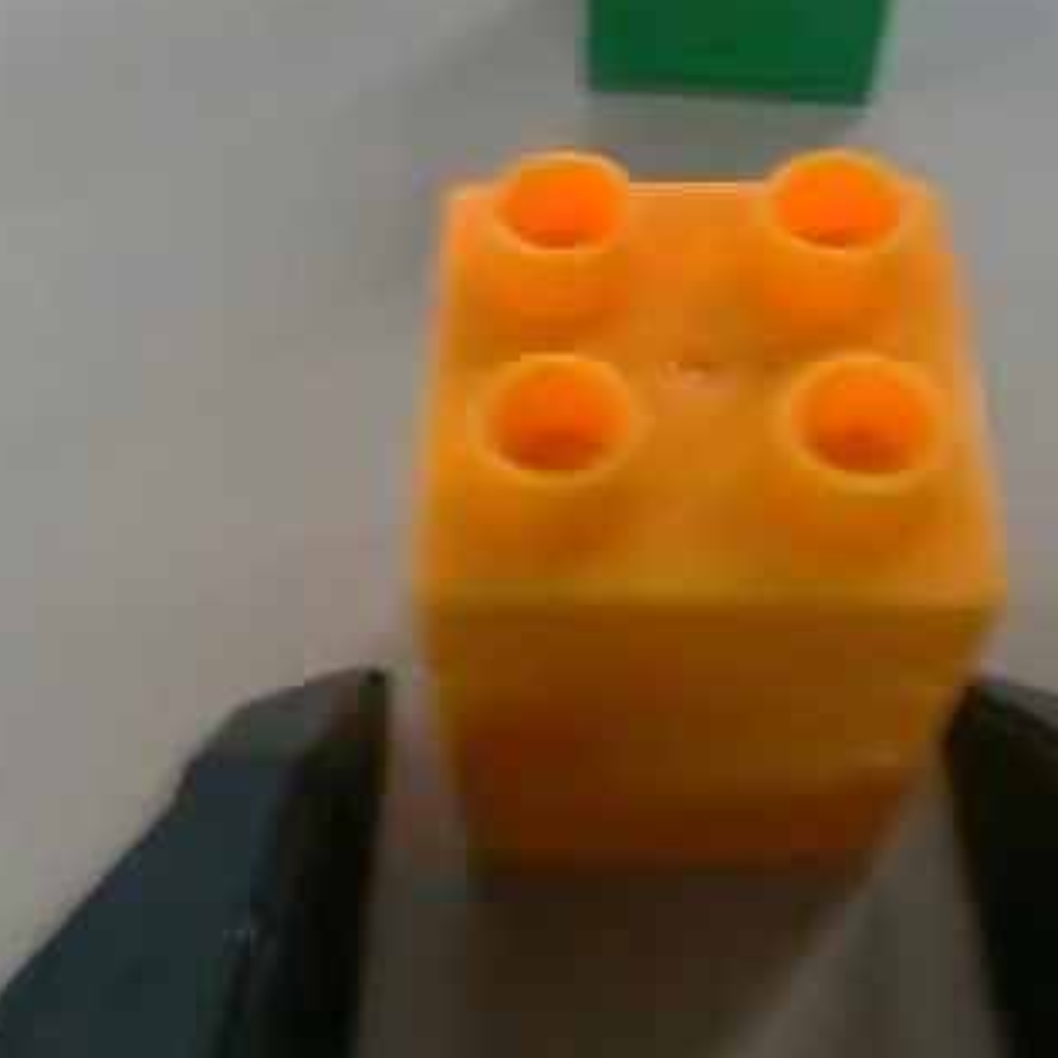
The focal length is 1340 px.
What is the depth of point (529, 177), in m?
0.085
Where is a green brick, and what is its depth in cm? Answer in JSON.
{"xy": [698, 8], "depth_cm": 13.7}
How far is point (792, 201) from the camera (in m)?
0.083
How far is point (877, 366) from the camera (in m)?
0.073
